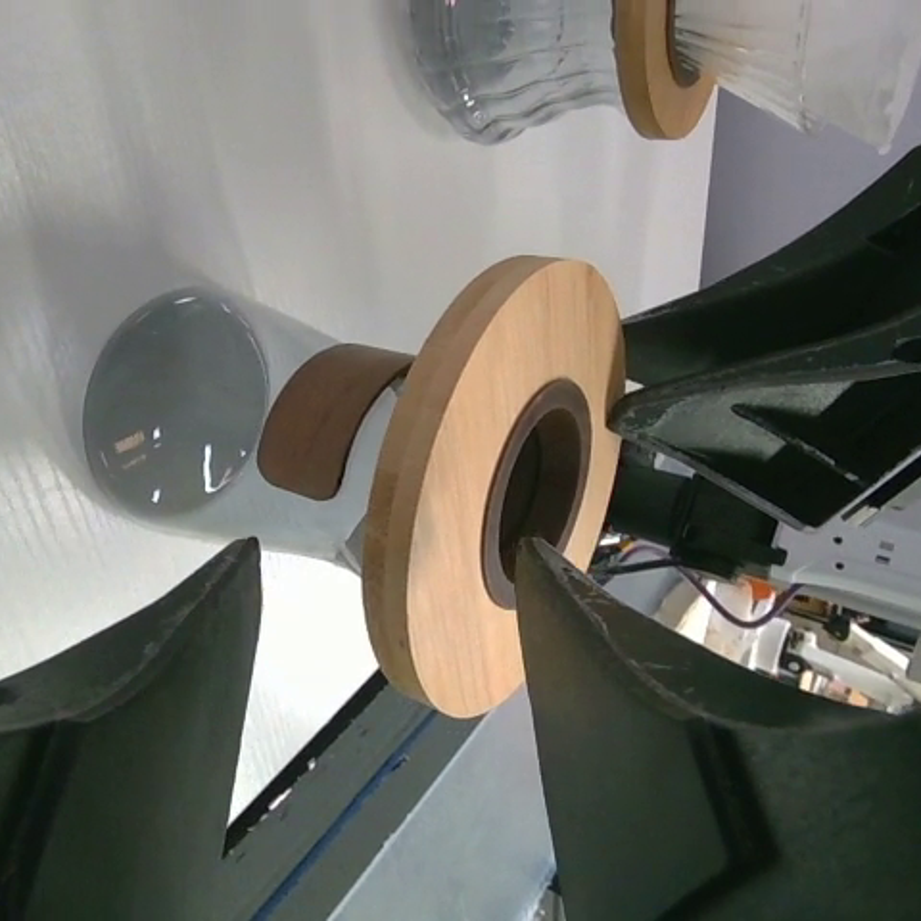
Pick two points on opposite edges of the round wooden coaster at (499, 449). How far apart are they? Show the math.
Physical size ≈ 10.7 cm
Edge pixels: (436, 707), (548, 259)
Size in pixels = √((548 - 436)² + (707 - 259)²) = 462 px
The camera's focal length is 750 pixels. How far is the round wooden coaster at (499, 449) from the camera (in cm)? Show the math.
Depth = focal length · physical size / size in pixels = 750 · 10.7 / 462 = 17.4 cm
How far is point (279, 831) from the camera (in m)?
0.383
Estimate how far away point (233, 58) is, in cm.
25.4
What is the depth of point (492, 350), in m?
0.159
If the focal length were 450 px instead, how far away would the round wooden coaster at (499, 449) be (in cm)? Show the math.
Depth = focal length · physical size / size in pixels = 450 · 10.7 / 462 = 10.4 cm
